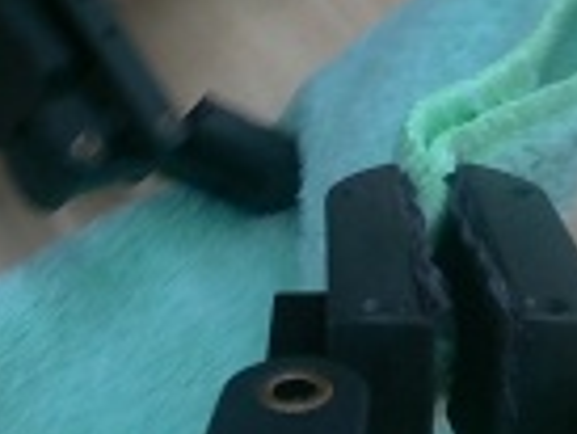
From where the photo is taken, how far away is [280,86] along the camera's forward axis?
0.852ft

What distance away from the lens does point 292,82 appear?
0.260 metres

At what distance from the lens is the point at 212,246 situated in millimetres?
224

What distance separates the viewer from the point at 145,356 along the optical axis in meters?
0.213

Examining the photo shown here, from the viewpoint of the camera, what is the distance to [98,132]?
0.190 metres

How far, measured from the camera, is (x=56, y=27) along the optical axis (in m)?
0.192

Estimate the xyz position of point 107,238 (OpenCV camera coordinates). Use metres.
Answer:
(-0.044, 0.005, 0.228)

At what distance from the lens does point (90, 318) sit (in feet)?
0.717

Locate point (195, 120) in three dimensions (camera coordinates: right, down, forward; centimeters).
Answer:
(-2.0, -2.2, 20.6)

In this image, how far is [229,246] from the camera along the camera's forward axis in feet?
0.733

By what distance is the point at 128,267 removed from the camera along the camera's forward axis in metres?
0.224
